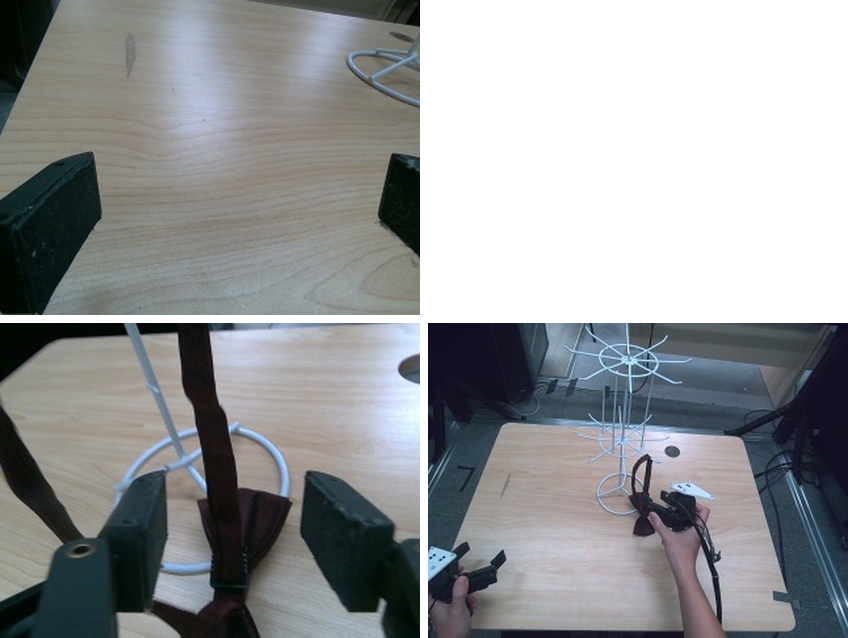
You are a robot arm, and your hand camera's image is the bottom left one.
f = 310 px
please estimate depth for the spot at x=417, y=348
The estimated depth of the spot at x=417, y=348 from the camera is 286 mm.
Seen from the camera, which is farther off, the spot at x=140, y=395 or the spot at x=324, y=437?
Given the spot at x=140, y=395 and the spot at x=324, y=437, the farther one from the lens is the spot at x=140, y=395.
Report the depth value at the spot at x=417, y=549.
The range from the camera to the spot at x=417, y=549 is 67 mm.
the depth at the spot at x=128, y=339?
Looking through the camera, the spot at x=128, y=339 is about 457 mm away.
